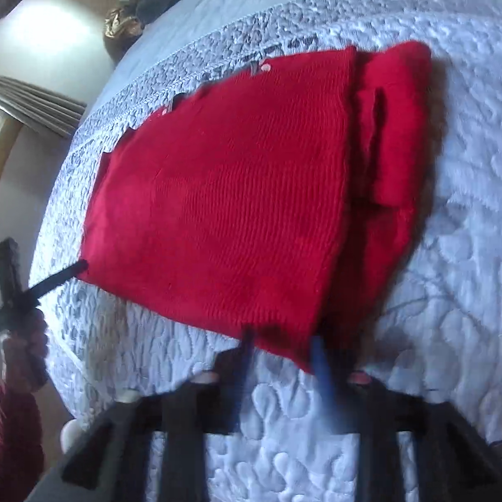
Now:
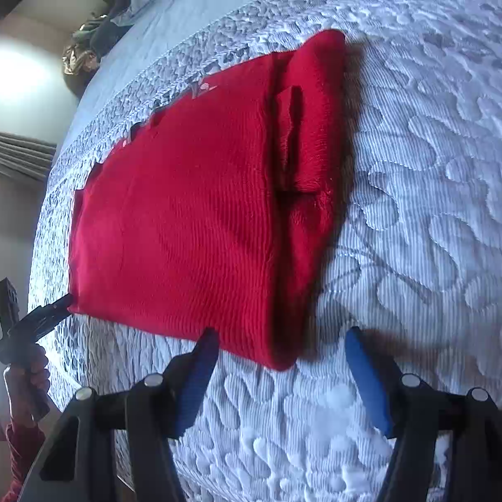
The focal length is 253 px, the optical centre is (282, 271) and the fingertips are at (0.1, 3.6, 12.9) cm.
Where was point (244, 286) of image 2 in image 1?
[294, 286]
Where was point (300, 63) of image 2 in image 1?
[384, 65]
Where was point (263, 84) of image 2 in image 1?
[339, 78]
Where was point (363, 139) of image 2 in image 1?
[446, 165]
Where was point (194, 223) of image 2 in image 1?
[242, 209]
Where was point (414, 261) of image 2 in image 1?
[481, 301]
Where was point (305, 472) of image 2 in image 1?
[325, 492]
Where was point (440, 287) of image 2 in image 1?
[500, 331]
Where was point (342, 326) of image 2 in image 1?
[400, 355]
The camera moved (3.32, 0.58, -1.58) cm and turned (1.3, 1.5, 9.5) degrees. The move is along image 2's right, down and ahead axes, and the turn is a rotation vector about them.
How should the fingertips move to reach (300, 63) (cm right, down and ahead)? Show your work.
Match in image 1: (384, 65)
Lens distortion: too large to triangulate
Depth ≈ 15.1 cm
Right of the camera ≈ 1.5 cm
Down from the camera ≈ -16.6 cm
From the fingertips = (right, down, depth) − fingertips = (1.5, -16.6, 15.1) − (0.1, 3.6, 12.9) = (1.4, -20.2, 2.2) cm
Between the fingers? no
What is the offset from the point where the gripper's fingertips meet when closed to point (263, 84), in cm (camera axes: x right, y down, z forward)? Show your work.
Match in image 1: (339, 78)
Lens distortion: too large to triangulate
Depth ≈ 18.2 cm
Right of the camera ≈ -1.7 cm
Down from the camera ≈ -16.9 cm
From the fingertips = (right, down, depth) − fingertips = (-1.7, -16.9, 18.2) − (0.1, 3.6, 12.9) = (-1.8, -20.5, 5.3) cm
Between the fingers? no
